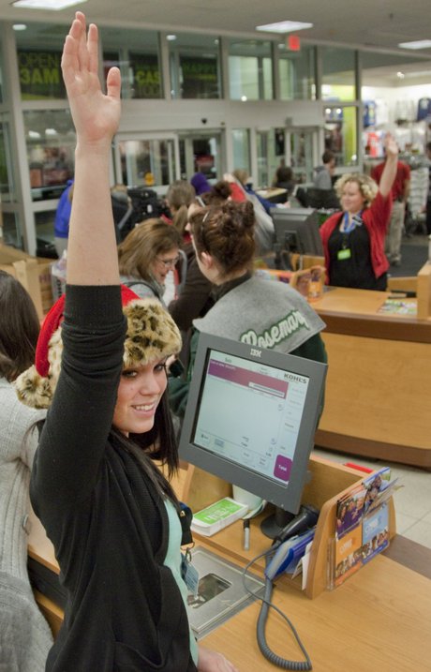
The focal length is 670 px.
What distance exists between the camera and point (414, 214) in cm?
1218

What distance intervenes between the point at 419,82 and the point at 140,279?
1854cm

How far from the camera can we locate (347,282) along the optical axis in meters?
5.04

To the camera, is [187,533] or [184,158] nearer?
[187,533]

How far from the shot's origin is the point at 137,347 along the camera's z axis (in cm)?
123

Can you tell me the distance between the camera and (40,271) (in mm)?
6766

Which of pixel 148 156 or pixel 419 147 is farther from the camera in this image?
pixel 419 147

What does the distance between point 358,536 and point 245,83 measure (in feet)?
36.5

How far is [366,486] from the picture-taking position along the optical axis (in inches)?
66.5

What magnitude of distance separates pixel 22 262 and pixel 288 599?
5.53m

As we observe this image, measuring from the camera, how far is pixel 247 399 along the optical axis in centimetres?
172

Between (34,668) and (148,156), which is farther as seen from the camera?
(148,156)

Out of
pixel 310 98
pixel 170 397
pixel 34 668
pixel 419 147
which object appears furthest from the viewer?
pixel 419 147

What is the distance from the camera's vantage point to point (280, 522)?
1838 mm

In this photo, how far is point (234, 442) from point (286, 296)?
833 millimetres

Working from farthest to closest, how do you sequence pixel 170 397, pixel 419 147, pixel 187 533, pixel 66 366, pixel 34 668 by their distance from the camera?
pixel 419 147
pixel 170 397
pixel 34 668
pixel 187 533
pixel 66 366

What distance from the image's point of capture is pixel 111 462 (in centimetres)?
113

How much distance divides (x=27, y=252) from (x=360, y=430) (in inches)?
232

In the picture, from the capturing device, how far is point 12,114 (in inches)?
330

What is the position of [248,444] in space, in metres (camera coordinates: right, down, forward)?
(0.09, 0.28, 1.72)

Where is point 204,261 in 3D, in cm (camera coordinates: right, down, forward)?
(-4, -28, 251)

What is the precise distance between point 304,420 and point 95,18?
27.7 feet

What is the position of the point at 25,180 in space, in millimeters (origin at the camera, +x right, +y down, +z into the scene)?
(-2406, -1972, 8531)
